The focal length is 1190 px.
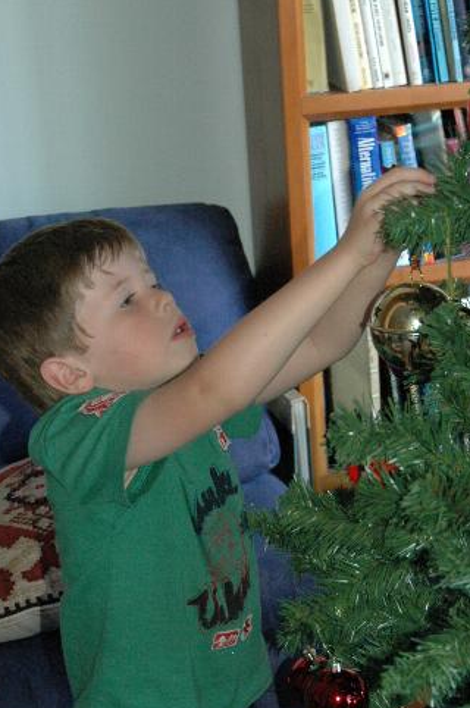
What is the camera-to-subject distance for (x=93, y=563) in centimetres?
112

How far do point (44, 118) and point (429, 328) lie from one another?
1761 mm

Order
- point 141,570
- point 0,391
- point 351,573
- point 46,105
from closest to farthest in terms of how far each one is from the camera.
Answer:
point 351,573 < point 141,570 < point 0,391 < point 46,105

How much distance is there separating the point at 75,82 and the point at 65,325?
146cm

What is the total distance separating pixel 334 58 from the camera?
2.16 m

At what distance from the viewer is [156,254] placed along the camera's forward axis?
2.18m

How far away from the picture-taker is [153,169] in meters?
2.56

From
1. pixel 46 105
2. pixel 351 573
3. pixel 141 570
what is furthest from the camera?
pixel 46 105

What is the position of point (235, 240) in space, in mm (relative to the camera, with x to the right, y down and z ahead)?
(2, -216, 2292)

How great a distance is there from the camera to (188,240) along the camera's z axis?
7.29ft

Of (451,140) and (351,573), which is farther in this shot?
(451,140)

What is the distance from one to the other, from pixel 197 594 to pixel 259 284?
4.72 ft

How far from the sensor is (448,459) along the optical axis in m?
0.81

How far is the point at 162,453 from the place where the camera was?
1.04 meters

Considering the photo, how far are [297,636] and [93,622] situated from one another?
214mm

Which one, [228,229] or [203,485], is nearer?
[203,485]

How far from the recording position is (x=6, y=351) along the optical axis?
1.18m

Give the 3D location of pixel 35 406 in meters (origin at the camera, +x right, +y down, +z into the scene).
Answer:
(-0.20, 0.05, 1.22)

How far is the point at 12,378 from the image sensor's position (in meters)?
1.21

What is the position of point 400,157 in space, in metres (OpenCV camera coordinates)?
(0.31, -0.36, 2.22)

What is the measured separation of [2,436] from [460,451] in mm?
1392

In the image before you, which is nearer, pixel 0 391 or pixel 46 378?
pixel 46 378

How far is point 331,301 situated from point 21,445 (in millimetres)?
1225
